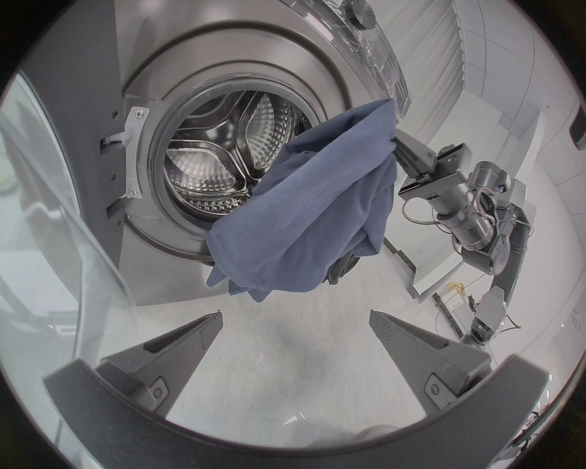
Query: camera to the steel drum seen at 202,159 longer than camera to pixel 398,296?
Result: no
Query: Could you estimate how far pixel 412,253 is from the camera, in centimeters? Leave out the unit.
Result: 206.6
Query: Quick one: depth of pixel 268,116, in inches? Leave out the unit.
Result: 18.2
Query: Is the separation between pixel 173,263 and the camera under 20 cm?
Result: no
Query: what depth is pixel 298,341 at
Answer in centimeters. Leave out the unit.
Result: 57.5
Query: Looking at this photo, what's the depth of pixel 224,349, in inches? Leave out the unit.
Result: 16.6
